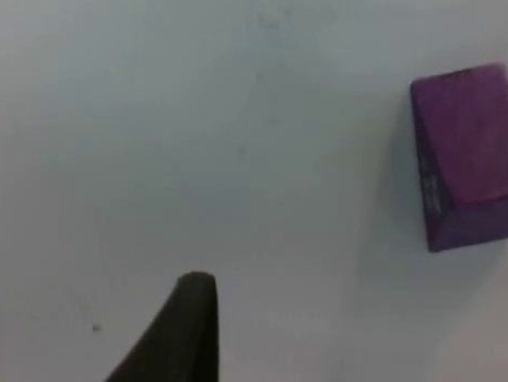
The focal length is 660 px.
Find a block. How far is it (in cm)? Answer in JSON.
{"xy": [486, 176], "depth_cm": 18.5}
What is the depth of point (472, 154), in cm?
18.8
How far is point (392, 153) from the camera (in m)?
0.22
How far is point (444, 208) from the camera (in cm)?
19.3
